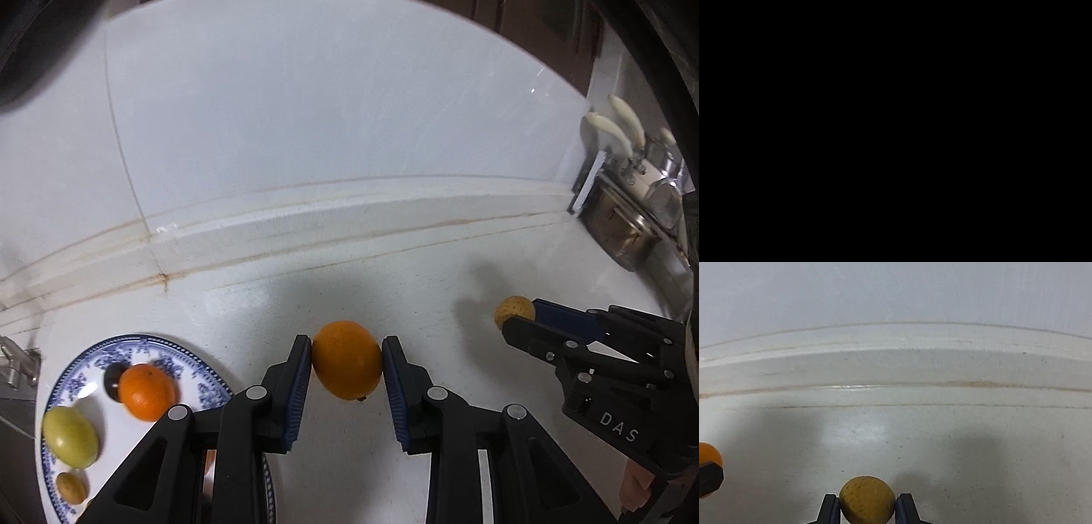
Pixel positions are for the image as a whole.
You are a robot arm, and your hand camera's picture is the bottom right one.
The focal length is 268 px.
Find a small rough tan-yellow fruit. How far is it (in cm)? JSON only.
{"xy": [867, 501], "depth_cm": 11.1}
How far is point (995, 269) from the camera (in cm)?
17.7
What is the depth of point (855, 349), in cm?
24.2
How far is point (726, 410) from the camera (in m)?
0.274
